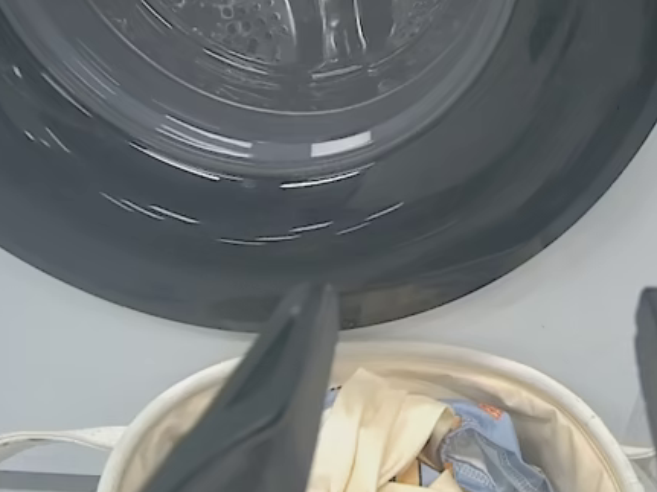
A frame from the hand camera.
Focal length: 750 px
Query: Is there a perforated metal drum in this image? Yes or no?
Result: Yes
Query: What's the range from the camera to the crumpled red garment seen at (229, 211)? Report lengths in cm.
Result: Not in view
